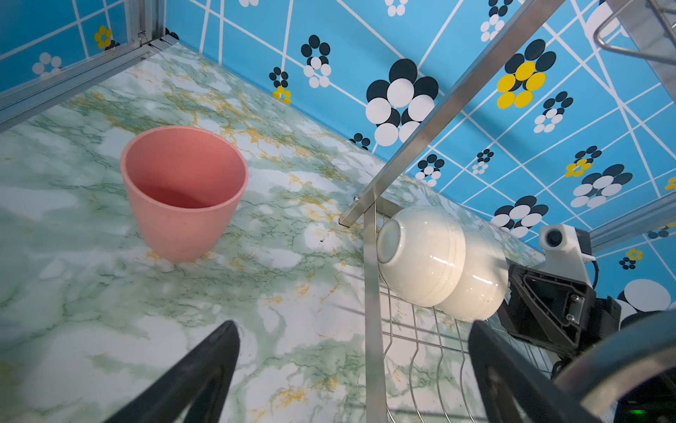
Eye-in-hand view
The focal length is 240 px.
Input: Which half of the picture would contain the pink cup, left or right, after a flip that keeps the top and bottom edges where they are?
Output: right
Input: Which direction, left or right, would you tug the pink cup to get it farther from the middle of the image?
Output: left
